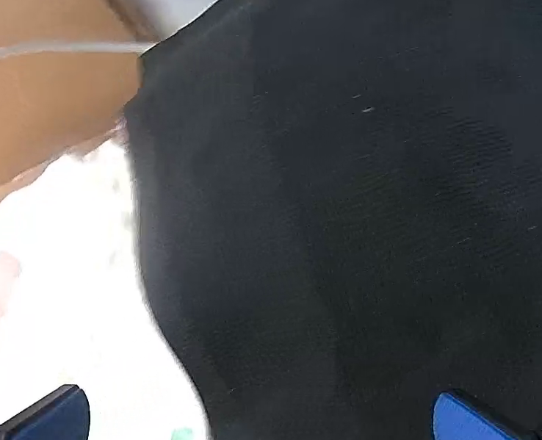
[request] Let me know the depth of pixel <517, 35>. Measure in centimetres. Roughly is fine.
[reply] About 27 centimetres.
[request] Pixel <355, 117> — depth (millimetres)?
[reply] About 268 millimetres.
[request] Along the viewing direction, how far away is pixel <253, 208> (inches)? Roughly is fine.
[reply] About 10 inches.
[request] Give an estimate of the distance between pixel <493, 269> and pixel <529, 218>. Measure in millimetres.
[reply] About 30 millimetres.
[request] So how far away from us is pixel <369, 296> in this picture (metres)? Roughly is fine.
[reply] About 0.25 metres.
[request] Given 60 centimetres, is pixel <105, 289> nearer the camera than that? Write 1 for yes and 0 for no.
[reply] 1
